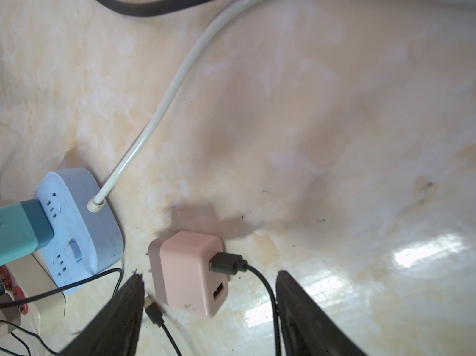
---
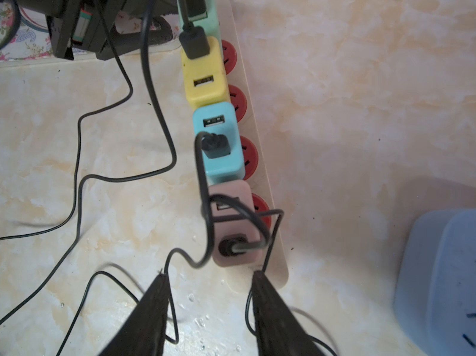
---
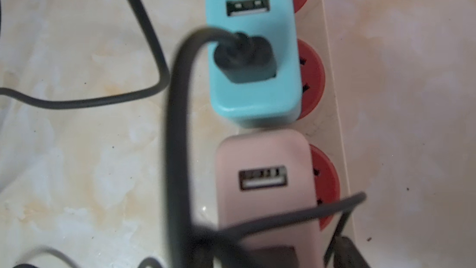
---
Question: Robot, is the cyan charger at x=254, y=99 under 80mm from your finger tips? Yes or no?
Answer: yes

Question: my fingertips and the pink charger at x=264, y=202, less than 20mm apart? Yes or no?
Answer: no

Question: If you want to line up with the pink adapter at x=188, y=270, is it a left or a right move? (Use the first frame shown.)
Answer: left

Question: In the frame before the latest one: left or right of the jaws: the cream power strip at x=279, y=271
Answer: right

